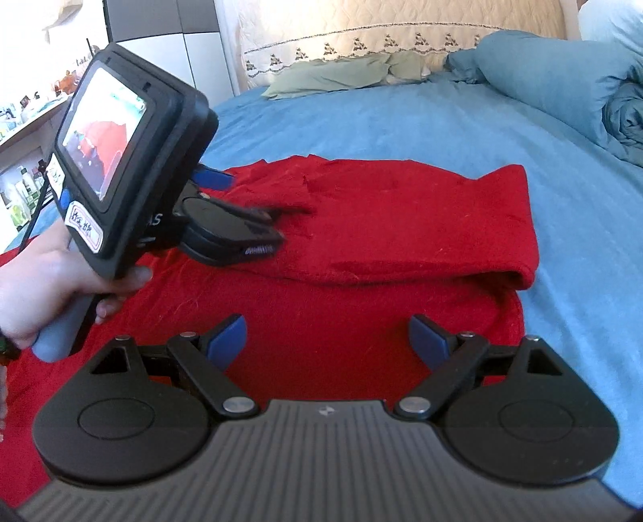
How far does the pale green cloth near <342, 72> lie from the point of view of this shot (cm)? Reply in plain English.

The camera sees the pale green cloth near <342, 72> at a depth of 102.7 cm.

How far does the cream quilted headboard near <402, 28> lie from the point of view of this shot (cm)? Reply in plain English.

The camera sees the cream quilted headboard near <402, 28> at a depth of 110.2 cm.

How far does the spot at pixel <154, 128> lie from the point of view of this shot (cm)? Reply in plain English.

The camera sees the spot at pixel <154, 128> at a depth of 8.9 cm.

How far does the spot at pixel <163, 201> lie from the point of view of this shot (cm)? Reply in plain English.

The camera sees the spot at pixel <163, 201> at a depth of 11.2 cm.

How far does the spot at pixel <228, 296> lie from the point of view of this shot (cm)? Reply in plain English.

The camera sees the spot at pixel <228, 296> at a depth of 20.5 cm.

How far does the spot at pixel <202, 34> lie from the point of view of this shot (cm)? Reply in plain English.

The camera sees the spot at pixel <202, 34> at a depth of 121.6 cm.

